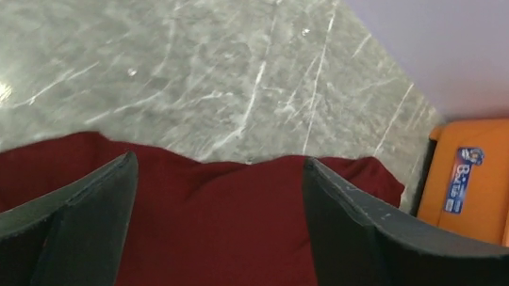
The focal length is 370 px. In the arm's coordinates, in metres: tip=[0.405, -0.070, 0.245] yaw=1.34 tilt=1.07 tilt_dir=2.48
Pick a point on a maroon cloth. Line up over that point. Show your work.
Maroon cloth: pixel (217, 269)
Where the gripper would land: (74, 147)
Error right in the picture ~ 0.157 m
Error up in the picture ~ -0.139 m
Picture right, in the arm's axes = (cos(yaw), sin(yaw)) = (cos(1.34), sin(1.34)) = (0.229, 0.973)
Picture up, in the arm's axes = (-sin(yaw), cos(yaw)) = (-0.973, 0.229)
Move = error right * picture right + error up * picture up = 0.157 * (0.229, 0.973) + (-0.139) * (-0.973, 0.229) = (0.171, 0.121) m
New position = tip + move = (0.405, -0.070) + (0.171, 0.121) = (0.576, 0.051) m
Distance to move = sqrt(0.171**2 + 0.121**2) = 0.209 m
Lined up to begin with (within 0.02 m)? 0.209 >= 0.02, so no
